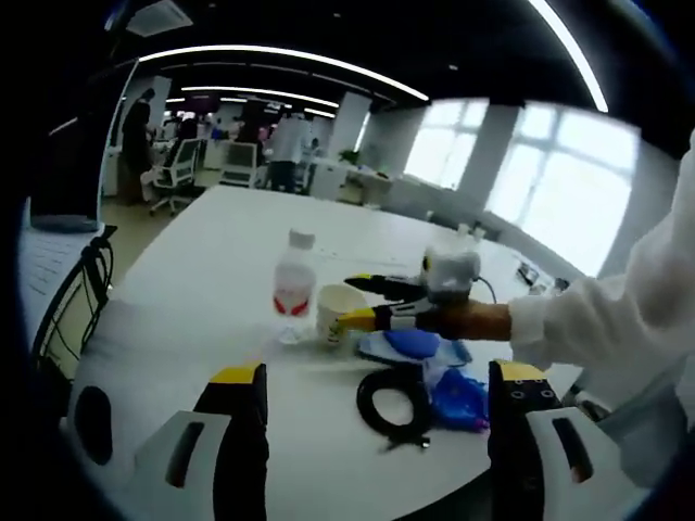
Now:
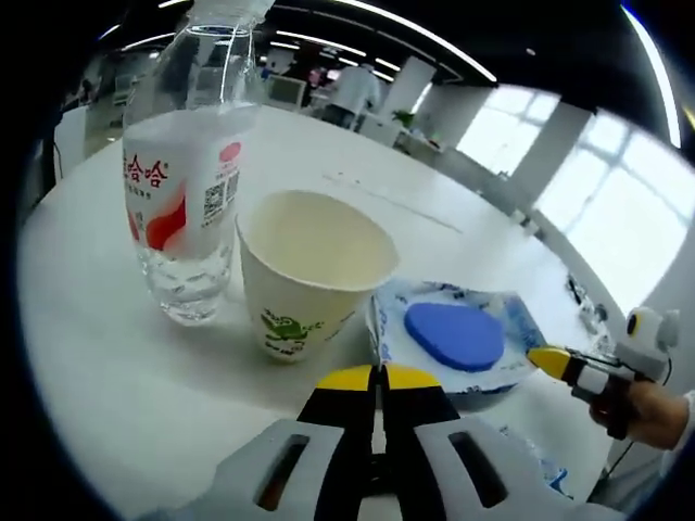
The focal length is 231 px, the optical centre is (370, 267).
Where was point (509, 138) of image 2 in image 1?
[450, 151]
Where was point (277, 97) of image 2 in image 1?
[235, 162]
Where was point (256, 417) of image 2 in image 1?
[333, 368]
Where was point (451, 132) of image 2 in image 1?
[396, 159]
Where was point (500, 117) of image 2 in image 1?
[437, 133]
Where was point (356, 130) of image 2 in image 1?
[311, 183]
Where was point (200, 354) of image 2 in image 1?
[304, 353]
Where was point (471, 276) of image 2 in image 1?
hidden
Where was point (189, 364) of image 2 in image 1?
[301, 357]
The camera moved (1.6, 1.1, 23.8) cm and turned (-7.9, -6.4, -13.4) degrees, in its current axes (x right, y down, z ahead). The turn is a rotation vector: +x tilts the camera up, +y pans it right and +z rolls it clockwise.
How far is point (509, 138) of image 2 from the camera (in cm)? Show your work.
Match in image 1: (450, 151)
Lens distortion: too large to triangulate
Depth by eye ≈ 262.6 cm
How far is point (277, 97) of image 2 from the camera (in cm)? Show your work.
Match in image 1: (235, 162)
Lens distortion: too large to triangulate
Depth by eye ≈ 176.8 cm
